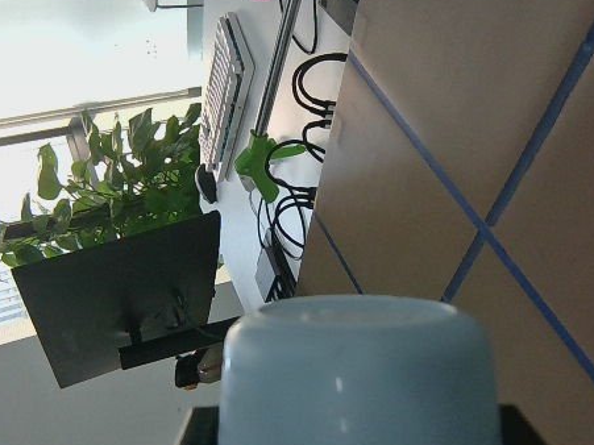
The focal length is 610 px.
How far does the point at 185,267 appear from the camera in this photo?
104.5cm

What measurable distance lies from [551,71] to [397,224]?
0.810 feet

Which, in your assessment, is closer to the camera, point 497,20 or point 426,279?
point 497,20

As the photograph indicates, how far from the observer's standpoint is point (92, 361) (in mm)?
1183

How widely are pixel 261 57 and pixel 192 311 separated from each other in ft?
1.606

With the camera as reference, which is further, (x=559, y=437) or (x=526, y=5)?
(x=559, y=437)

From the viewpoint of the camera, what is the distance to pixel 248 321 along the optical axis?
126mm

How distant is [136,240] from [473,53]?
0.638 m

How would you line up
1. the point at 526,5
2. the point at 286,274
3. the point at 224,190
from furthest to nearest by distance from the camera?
1. the point at 224,190
2. the point at 286,274
3. the point at 526,5

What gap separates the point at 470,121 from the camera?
18.06 inches

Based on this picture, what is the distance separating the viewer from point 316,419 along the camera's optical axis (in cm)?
10.9

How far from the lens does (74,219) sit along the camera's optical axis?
2.866m

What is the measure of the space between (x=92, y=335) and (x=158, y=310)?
12.2cm

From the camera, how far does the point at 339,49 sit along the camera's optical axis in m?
0.747

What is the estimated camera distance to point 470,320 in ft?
0.410

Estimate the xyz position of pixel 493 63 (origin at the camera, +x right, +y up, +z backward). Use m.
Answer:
(0.136, 0.110, -0.422)

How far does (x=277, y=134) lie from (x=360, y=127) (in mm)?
337

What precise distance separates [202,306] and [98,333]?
0.191 meters

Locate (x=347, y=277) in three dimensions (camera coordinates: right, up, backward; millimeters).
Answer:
(60, -66, -736)

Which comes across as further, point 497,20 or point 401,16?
point 401,16

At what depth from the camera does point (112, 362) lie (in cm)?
122.0

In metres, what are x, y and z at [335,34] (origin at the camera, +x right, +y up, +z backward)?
(0.047, 0.231, -0.749)

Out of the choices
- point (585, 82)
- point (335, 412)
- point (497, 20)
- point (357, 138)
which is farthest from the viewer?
point (357, 138)
